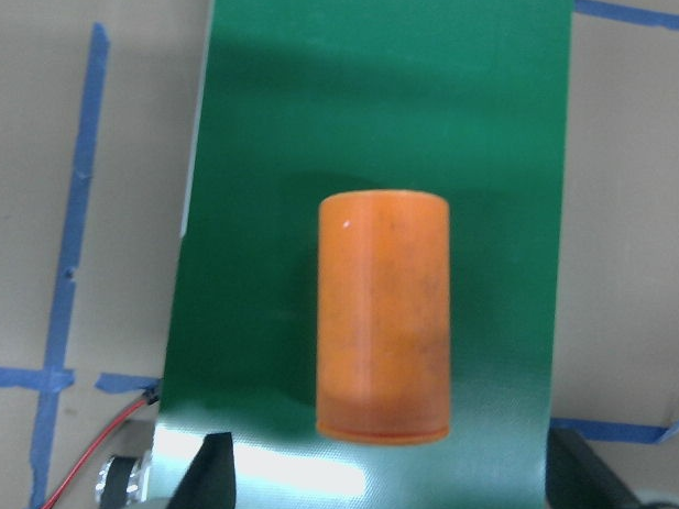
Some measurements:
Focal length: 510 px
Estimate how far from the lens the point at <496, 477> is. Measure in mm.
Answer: 194 mm
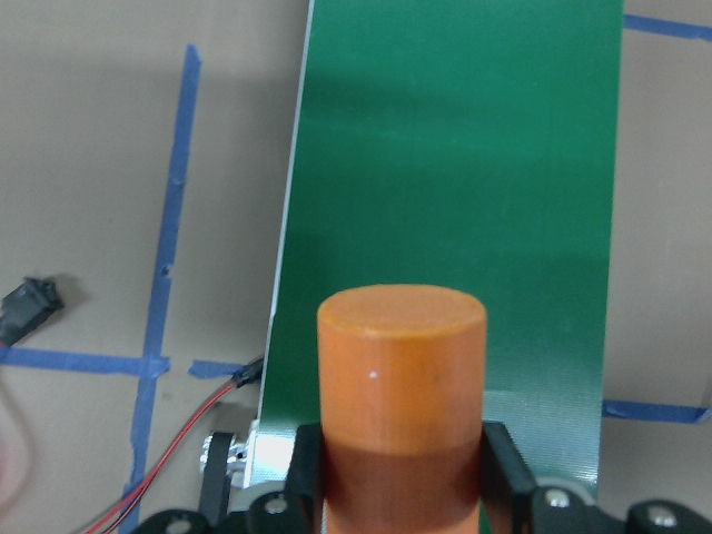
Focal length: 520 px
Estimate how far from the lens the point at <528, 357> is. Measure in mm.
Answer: 227 mm
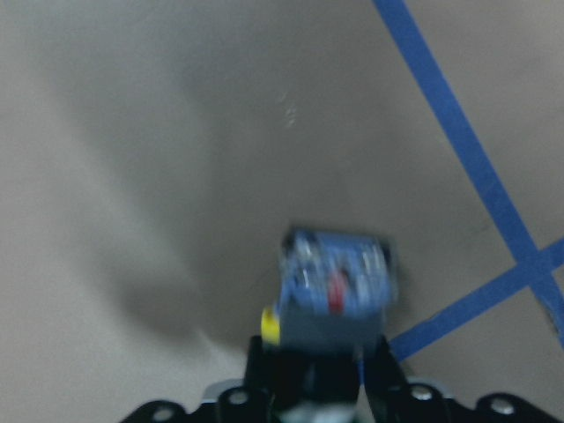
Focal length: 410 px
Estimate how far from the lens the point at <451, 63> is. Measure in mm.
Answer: 155 mm
